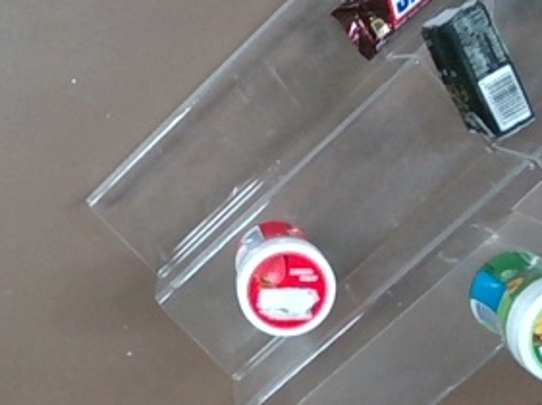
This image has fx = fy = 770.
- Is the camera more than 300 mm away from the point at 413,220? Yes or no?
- yes
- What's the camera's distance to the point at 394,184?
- about 577 mm
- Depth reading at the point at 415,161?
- about 576 mm
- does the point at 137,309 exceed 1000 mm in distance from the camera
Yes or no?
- no
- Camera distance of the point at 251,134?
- about 560 mm
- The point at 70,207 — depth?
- about 558 mm
